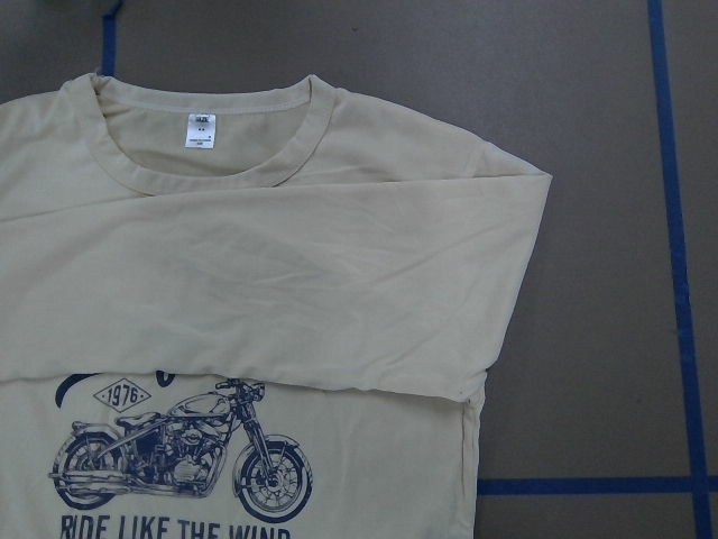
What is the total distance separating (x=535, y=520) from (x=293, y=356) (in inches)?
7.34

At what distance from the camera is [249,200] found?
368mm

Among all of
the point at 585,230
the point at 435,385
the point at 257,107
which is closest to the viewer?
the point at 435,385

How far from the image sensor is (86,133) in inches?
14.99

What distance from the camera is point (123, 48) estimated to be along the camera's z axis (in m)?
0.390

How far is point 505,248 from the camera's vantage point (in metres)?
0.345

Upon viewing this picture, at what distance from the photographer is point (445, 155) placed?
14.24 inches

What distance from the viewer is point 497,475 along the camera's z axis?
0.333m

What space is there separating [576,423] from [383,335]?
0.136m

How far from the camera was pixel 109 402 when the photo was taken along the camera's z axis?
35.1 centimetres

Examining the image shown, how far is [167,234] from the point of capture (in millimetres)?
368

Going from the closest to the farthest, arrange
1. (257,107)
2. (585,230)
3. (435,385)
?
(435,385) < (585,230) < (257,107)

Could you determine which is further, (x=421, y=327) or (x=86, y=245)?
(x=86, y=245)

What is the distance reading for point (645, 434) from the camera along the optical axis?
1.087 ft

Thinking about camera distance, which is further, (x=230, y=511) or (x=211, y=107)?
(x=211, y=107)

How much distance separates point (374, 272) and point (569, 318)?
0.133 m

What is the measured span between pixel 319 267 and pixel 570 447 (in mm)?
201

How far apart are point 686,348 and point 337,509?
0.249m

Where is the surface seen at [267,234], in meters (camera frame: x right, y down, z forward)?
(-0.065, -0.024, 0.364)

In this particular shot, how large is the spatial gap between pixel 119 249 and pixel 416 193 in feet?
0.701

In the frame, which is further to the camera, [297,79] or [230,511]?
[297,79]

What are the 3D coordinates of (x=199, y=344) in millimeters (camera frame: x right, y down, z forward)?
(-110, 52, 353)

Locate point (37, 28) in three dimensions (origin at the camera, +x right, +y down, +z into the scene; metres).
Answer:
(-0.248, -0.184, 0.397)
